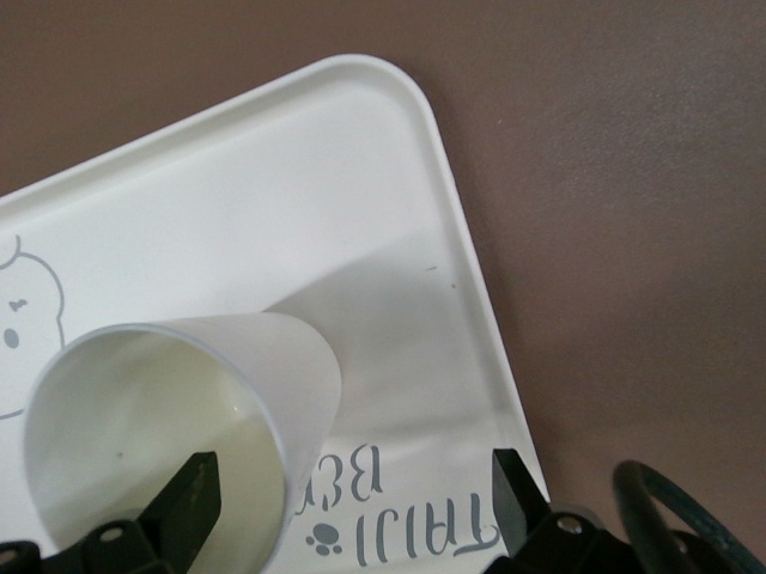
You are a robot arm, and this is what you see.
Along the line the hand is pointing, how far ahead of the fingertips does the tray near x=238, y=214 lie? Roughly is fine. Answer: 4 centimeters.
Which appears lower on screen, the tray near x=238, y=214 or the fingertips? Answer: The fingertips.
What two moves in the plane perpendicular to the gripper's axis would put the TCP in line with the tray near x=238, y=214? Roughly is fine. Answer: Left by 5 centimeters and up by 9 centimeters.
